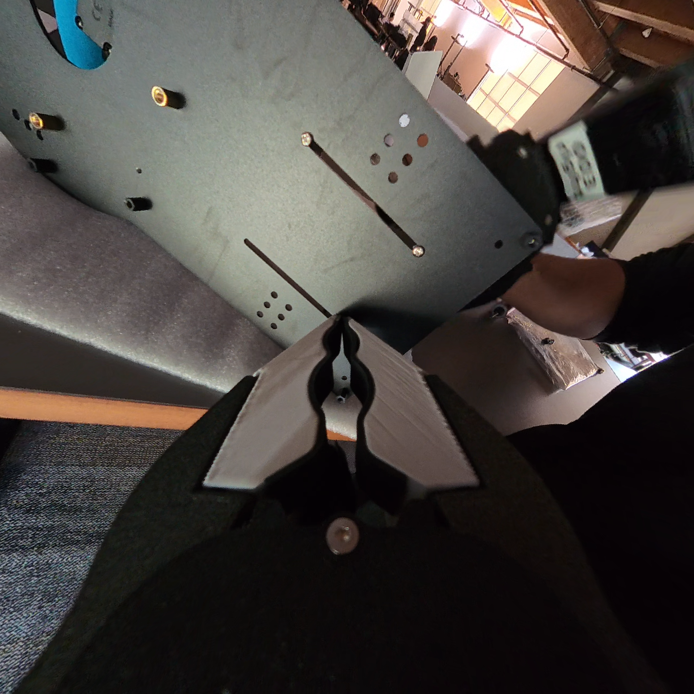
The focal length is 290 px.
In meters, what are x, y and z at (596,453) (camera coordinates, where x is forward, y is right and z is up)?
(0.182, 0.156, -0.067)

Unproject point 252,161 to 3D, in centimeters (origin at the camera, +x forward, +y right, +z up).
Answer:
(12.9, -4.2, 8.2)

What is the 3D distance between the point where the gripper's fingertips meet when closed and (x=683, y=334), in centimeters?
34.6

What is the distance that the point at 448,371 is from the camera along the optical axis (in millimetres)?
265

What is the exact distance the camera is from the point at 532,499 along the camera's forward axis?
6.1 centimetres

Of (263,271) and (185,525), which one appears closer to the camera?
(185,525)

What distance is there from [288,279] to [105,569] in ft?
0.43

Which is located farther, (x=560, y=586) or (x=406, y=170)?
(x=406, y=170)

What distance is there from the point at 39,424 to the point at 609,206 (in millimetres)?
1590

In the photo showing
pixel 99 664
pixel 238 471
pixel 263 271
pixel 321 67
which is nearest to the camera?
pixel 99 664

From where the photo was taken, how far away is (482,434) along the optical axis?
75mm

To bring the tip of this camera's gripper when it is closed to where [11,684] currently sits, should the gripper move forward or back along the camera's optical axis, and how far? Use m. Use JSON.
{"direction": "forward", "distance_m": 0.512}

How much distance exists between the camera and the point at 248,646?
40 millimetres

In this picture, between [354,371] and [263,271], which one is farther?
[263,271]

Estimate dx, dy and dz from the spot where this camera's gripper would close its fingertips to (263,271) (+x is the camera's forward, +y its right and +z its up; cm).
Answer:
(0.5, -4.5, 2.7)

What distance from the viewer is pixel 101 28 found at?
0.12 m

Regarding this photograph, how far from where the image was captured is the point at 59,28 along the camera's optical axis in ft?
0.39

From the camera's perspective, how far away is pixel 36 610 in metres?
0.73

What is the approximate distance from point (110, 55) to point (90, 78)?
1.7 centimetres

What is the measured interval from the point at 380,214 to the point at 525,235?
59mm

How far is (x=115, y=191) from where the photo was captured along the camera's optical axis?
0.16 m

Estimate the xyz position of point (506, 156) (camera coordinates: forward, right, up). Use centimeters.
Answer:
(16.4, 9.0, 10.8)

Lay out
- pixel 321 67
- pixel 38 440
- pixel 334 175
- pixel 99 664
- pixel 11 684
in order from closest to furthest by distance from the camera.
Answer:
pixel 99 664 < pixel 321 67 < pixel 334 175 < pixel 11 684 < pixel 38 440

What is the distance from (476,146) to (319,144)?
0.10m

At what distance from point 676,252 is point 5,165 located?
515mm

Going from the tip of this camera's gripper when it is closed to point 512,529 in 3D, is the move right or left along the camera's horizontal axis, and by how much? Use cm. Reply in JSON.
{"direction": "right", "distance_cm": 3.2}

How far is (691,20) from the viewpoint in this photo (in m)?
3.68
